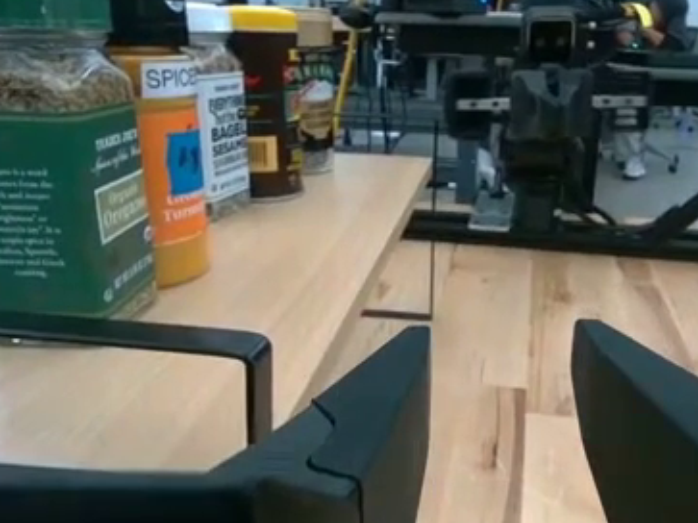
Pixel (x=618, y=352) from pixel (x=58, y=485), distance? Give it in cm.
Around 7.1 cm, point to point.
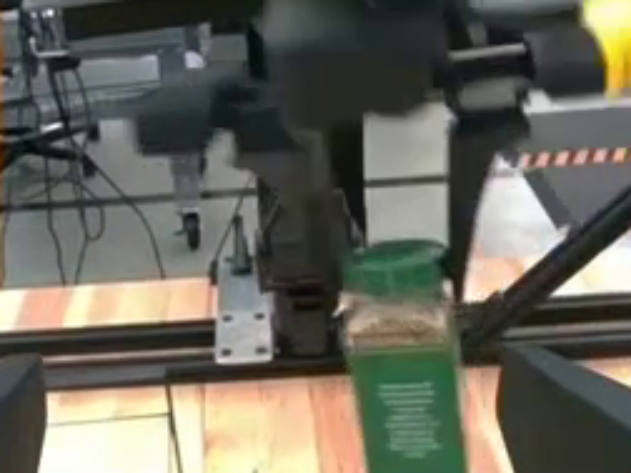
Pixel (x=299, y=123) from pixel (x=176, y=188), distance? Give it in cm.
Around 238.0 cm, point to point.
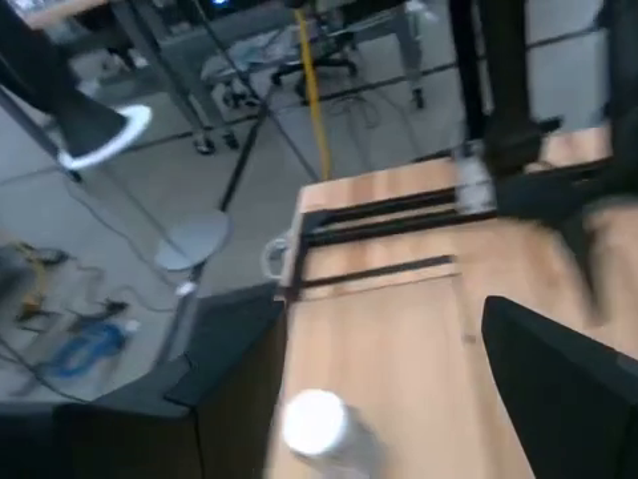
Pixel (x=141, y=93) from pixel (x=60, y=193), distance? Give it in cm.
Around 94.8 cm, point to point.
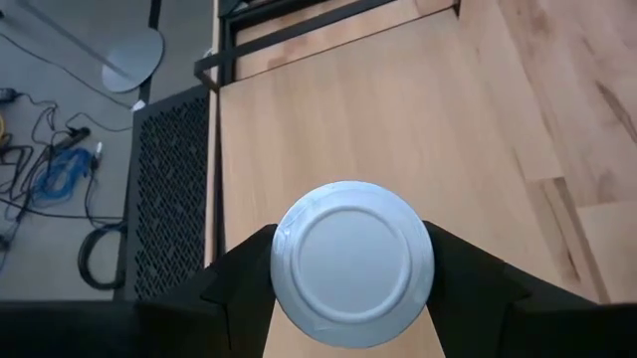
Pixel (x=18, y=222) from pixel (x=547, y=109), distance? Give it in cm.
Around 218.9 cm, point to point.
